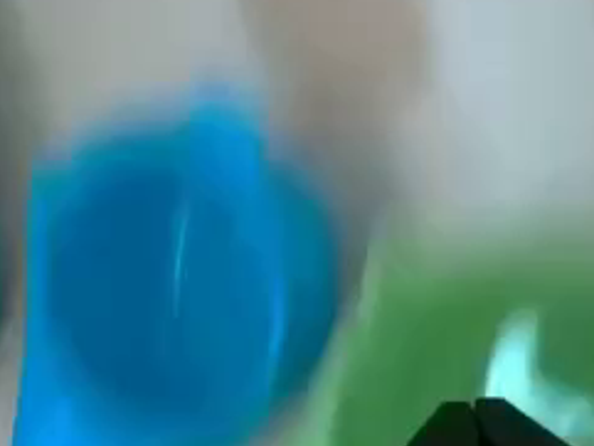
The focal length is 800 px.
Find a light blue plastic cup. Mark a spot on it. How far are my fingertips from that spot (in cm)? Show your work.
Where the fingertips would meet: pixel (468, 437), depth: about 11.0 cm
Light blue plastic cup: pixel (181, 304), depth: about 16.2 cm
Ahead = object depth - fingertip depth = 16.2 - 11.0 = 5.2 cm
Right of the fingertips: about -5.3 cm
Down from the fingertips: about -1.8 cm
Distance = sqrt(ahead^2 + right^2 + down^2) = sqrt(5.2^2 + (-5.3)^2 + (-1.8)^2) = 7.6 cm
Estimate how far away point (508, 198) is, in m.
0.156
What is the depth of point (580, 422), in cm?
15.5
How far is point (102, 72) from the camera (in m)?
0.198
